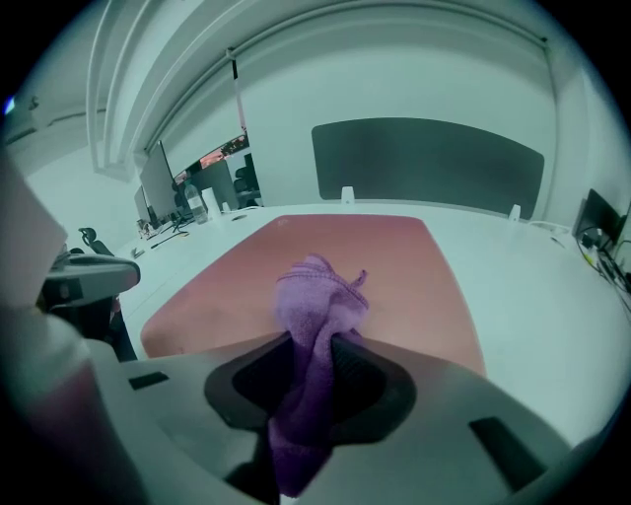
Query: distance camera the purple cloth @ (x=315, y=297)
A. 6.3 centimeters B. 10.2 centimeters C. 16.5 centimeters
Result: B
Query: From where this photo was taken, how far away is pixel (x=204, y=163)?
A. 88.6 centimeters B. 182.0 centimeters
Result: A
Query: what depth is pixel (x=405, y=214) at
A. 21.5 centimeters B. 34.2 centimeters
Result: B
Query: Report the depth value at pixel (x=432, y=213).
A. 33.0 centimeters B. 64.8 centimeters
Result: A
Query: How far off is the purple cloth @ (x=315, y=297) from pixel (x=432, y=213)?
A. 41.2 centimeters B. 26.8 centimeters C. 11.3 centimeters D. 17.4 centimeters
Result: A
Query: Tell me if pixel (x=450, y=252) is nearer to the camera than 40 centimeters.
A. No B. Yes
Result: B
